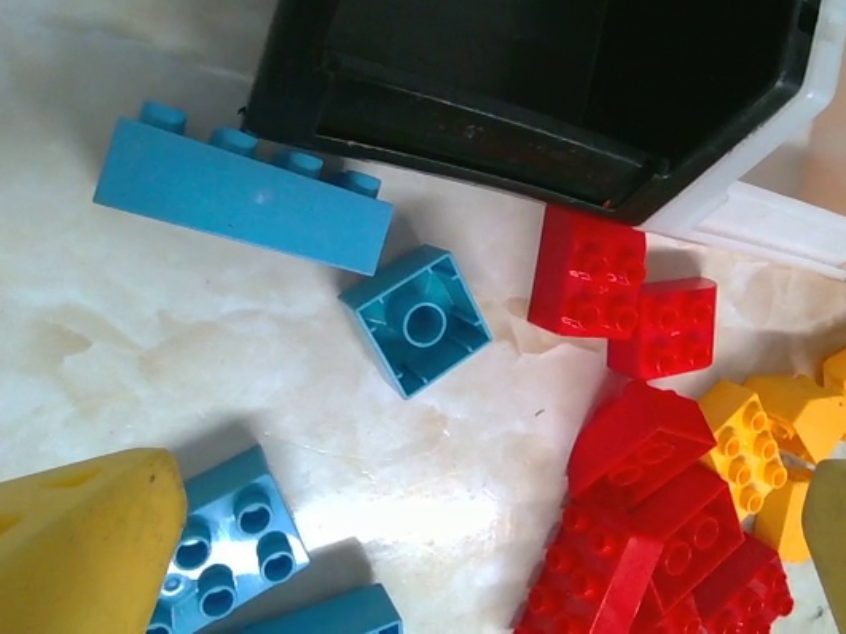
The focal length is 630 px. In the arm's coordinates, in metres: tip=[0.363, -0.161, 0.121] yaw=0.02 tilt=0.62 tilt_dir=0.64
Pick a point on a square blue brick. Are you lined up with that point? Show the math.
Square blue brick: pixel (239, 547)
Going straight down, the gripper lands at: (313, 335)
Error right in the image ≈ -0.025 m
Error up in the image ≈ -0.052 m
Image right, in the arm's axes = (cos(yaw), sin(yaw)) = (cos(0.02), sin(0.02)) = (1.000, 0.020)
Image up, in the arm's axes = (-sin(yaw), cos(yaw)) = (-0.020, 1.000)
Move = error right × image right + error up × image up = -0.025 × (1.000, 0.020) + (-0.052) × (-0.020, 1.000) = (-0.024, -0.052) m
Target = tip + move = (0.363, -0.161) + (-0.024, -0.052) = (0.339, -0.213) m
Distance to move = √((-0.024)² + (-0.052)²) = 0.057 m
Lined up (within 0.02 m)? 0.057 ≥ 0.02, so no
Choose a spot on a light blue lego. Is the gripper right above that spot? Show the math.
Light blue lego: pixel (211, 187)
Going straight down, the gripper lands at: (313, 335)
Error right in the image ≈ -0.030 m
Error up in the image ≈ 0.044 m
Image right, in the arm's axes = (cos(yaw), sin(yaw)) = (cos(0.02), sin(0.02)) = (1.000, 0.020)
Image up, in the arm's axes = (-sin(yaw), cos(yaw)) = (-0.020, 1.000)
Move = error right × image right + error up × image up = -0.030 × (1.000, 0.020) + 0.044 × (-0.020, 1.000) = (-0.031, 0.043) m
Target = tip + move = (0.363, -0.161) + (-0.031, 0.043) = (0.332, -0.118) m
Distance to move = √((-0.031)² + 0.043²) = 0.053 m
Lined up (within 0.02 m)? 0.053 ≥ 0.02, so no
